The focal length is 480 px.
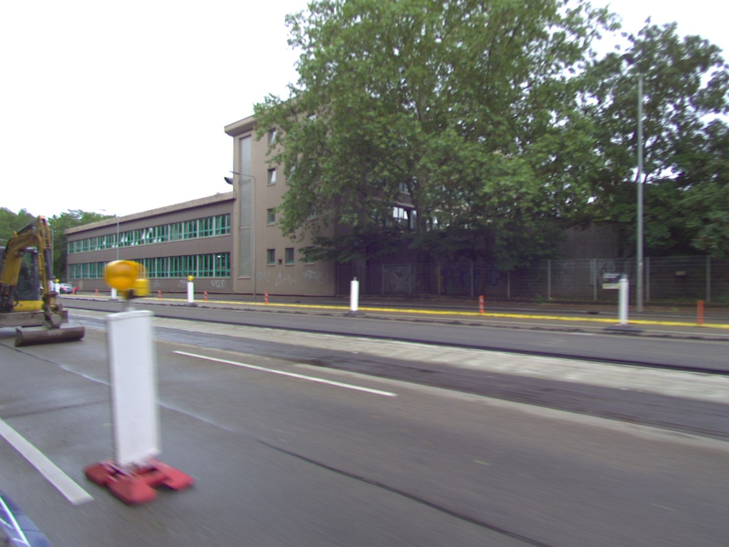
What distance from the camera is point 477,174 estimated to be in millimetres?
27870

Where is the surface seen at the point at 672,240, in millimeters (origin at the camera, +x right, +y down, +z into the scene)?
(15657, -1633, 23637)

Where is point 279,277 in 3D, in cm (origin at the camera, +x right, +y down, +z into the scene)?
(-765, 30, 4353)

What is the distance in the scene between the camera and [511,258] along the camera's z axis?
27.2m

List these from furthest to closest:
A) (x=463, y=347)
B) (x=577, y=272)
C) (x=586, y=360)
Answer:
(x=577, y=272) > (x=463, y=347) > (x=586, y=360)

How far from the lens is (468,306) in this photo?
2717 centimetres

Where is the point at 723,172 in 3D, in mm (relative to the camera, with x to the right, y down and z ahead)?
(17452, -4773, 22519)

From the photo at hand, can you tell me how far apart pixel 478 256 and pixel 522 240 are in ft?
12.6

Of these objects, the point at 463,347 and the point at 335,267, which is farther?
the point at 335,267

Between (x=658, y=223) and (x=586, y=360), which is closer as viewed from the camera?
(x=586, y=360)

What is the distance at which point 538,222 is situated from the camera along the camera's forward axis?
28177 millimetres

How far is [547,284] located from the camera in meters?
27.3

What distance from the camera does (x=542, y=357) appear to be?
8.60 m

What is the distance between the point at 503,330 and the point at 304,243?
100ft

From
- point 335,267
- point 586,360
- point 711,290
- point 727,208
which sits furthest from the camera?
point 335,267

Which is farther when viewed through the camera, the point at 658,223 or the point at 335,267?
the point at 335,267

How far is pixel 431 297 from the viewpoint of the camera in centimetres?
3188

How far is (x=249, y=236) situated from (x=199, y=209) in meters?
10.2

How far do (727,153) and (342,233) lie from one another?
25659mm

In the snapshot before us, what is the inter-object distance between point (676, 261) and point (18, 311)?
89.8 ft

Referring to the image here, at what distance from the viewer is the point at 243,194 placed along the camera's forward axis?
4830cm

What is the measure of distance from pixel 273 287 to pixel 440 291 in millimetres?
18313

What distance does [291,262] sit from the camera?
44.7 m
